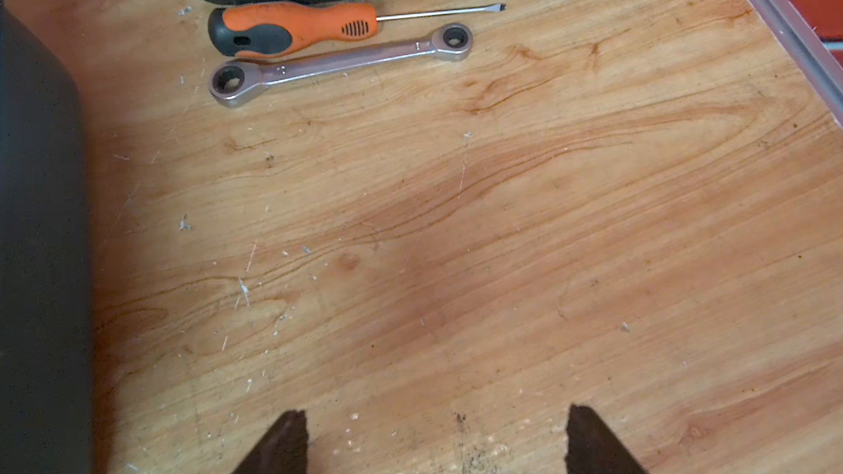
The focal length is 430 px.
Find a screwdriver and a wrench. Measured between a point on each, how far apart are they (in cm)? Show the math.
Screwdriver: at (263, 30), depth ≈ 21.4 cm
Wrench: at (242, 81), depth ≈ 22.2 cm
Gap across the image ≈ 2.6 cm
Depth gap = 22.2 - 21.4 = 0.8 cm
Distance = √(gap across the image² + depth gap²) = √(2.6² + 0.8²) = 2.7 cm
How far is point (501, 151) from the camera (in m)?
0.22
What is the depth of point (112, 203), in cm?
20.5
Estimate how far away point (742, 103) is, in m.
0.23
